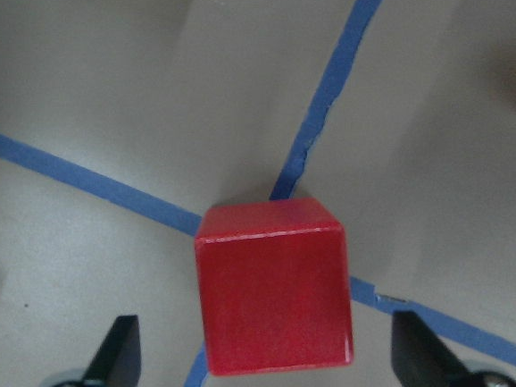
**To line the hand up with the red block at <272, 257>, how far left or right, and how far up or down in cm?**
0.1 cm to the right, then 3.3 cm up

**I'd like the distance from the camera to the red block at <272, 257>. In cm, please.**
Approximately 13.3 cm

